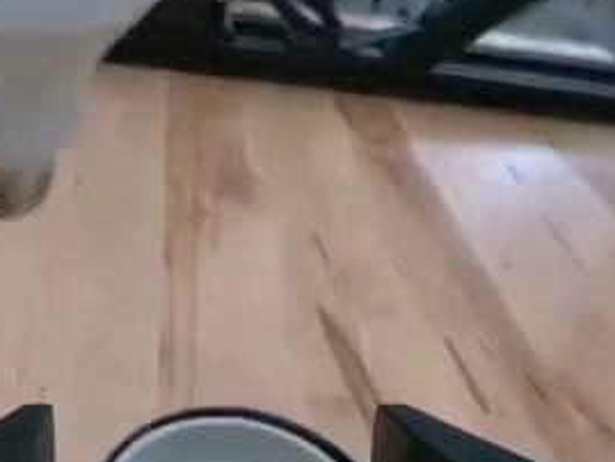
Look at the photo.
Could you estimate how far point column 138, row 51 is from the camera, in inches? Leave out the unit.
17.9

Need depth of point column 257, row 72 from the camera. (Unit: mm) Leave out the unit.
473

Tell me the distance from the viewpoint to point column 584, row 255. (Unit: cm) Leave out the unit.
35.3

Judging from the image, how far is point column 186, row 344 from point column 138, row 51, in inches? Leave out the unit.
10.8

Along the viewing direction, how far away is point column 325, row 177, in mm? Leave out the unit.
371

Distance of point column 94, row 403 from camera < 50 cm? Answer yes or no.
yes

